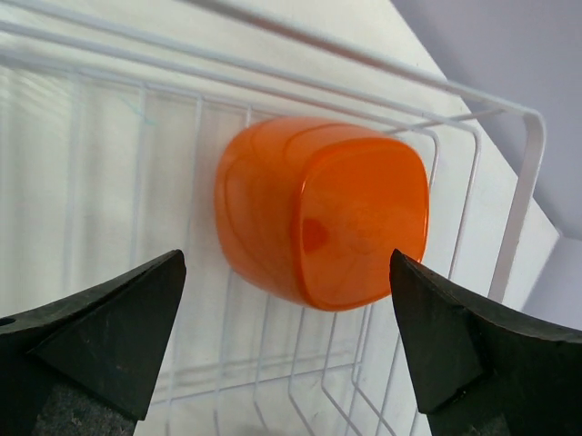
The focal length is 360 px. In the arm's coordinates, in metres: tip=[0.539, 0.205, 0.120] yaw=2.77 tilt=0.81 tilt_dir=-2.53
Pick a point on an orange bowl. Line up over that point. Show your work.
Orange bowl: at (318, 195)
Where the gripper would land: (263, 245)
Gap right in the image ≈ 0.016 m
Gap up in the image ≈ 0.025 m
Image right, in the arm's axes = (cos(yaw), sin(yaw)) = (cos(2.77), sin(2.77)) = (-0.932, 0.363)
Image up, in the arm's axes = (-sin(yaw), cos(yaw)) = (-0.363, -0.932)
Move = gap right × image right + gap up × image up = 0.016 × (-0.932, 0.363) + 0.025 × (-0.363, -0.932) = (-0.024, -0.017) m
New position = tip + move = (0.539, 0.205) + (-0.024, -0.017) = (0.515, 0.188) m
Length of the move = √((-0.024)² + (-0.017)²) = 0.029 m
Lined up before moving (within 0.02 m)? 0.029 ≥ 0.02, so no
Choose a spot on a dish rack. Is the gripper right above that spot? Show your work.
Dish rack: at (118, 140)
Where the gripper would land: (263, 245)
Gap right in the image ≈ -0.053 m
Gap up in the image ≈ 0.048 m
Image right, in the arm's axes = (cos(yaw), sin(yaw)) = (cos(2.77), sin(2.77)) = (-0.932, 0.363)
Image up, in the arm's axes = (-sin(yaw), cos(yaw)) = (-0.363, -0.932)
Move = gap right × image right + gap up × image up = -0.053 × (-0.932, 0.363) + 0.048 × (-0.363, -0.932) = (0.032, -0.064) m
New position = tip + move = (0.539, 0.205) + (0.032, -0.064) = (0.571, 0.141) m
Length of the move = √(0.032² + (-0.064)²) = 0.072 m
Lined up (within 0.02 m)? 0.072 ≥ 0.02, so no
